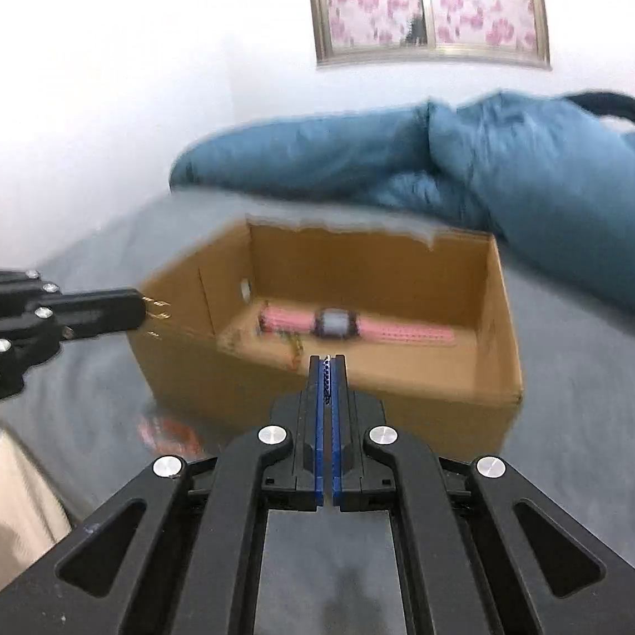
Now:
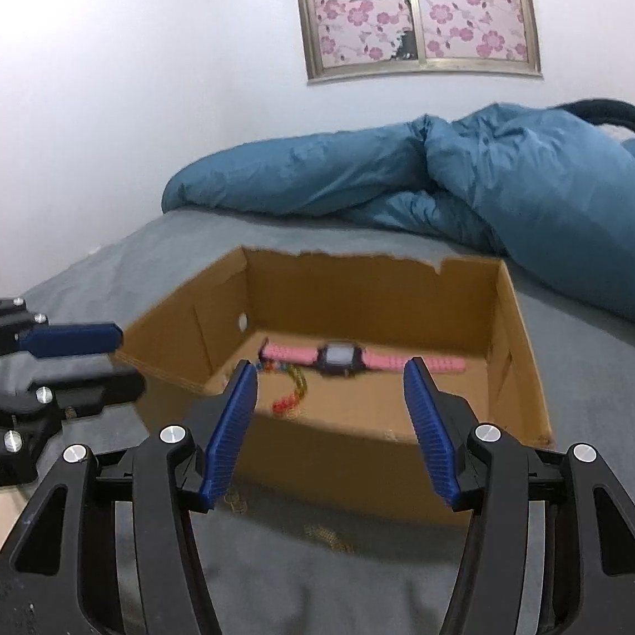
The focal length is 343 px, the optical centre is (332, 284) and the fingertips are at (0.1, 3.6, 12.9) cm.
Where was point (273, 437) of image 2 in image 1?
[260, 385]
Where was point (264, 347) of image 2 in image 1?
[264, 312]
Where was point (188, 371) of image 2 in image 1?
[192, 331]
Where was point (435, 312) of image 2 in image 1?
[428, 286]
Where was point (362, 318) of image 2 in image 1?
[358, 289]
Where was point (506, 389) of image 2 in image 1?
[490, 356]
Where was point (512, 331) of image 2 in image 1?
[497, 305]
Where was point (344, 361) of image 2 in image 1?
[339, 328]
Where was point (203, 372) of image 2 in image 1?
[206, 332]
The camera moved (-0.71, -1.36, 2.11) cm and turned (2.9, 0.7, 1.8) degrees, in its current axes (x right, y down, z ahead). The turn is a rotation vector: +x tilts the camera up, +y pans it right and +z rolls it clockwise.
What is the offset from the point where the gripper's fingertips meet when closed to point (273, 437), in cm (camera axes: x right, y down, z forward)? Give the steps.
Match in image 1: (260, 385)
Lens distortion: too large to triangulate
Estimated depth ~ 17.7 cm
Right of the camera ~ -3.3 cm
Down from the camera ~ 8.6 cm
Offset = (right, down, depth) - fingertips = (-3.3, 8.6, 17.7) - (0.1, 3.6, 12.9) = (-3.4, 5.0, 4.8) cm
If I closed now, would that point be between the fingertips? no
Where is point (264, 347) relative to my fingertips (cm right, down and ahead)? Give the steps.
Match in image 1: (264, 312)
Lens distortion: too large to triangulate
Estimated depth ~ 37.3 cm
Right of the camera ~ -7.6 cm
Down from the camera ~ 7.0 cm
Offset = (right, down, depth) - fingertips = (-7.6, 7.0, 37.3) - (0.1, 3.6, 12.9) = (-7.7, 3.4, 24.4) cm
If I closed now, would that point be between the fingertips? no
